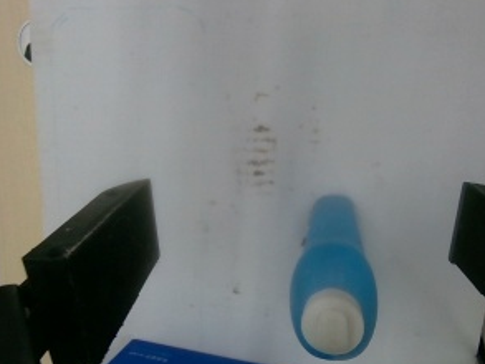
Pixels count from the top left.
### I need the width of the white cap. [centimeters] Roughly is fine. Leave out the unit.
3

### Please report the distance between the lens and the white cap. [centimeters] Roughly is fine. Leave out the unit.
18

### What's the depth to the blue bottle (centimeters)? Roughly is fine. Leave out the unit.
19

